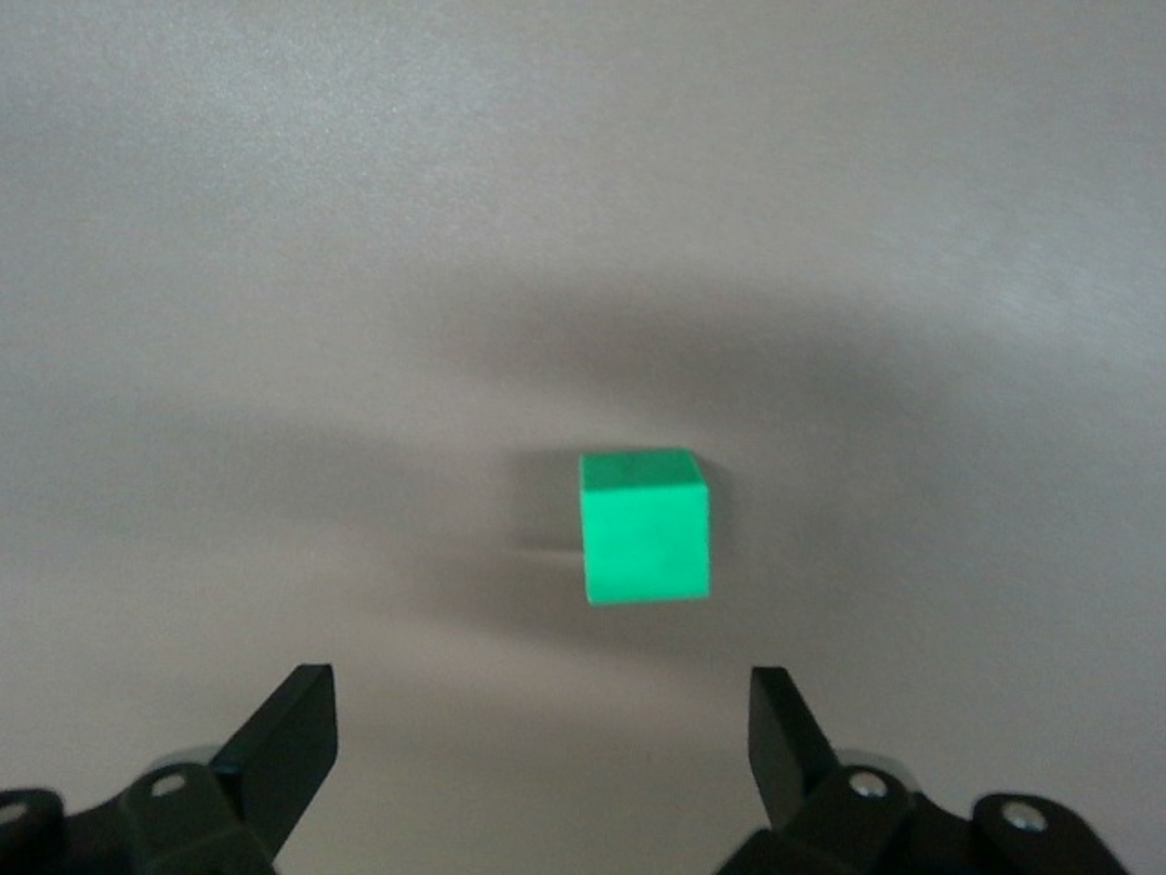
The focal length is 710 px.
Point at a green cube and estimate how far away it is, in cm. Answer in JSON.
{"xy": [645, 496], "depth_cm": 18.5}
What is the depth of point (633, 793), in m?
0.25
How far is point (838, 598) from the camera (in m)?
0.23
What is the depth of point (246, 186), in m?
0.20
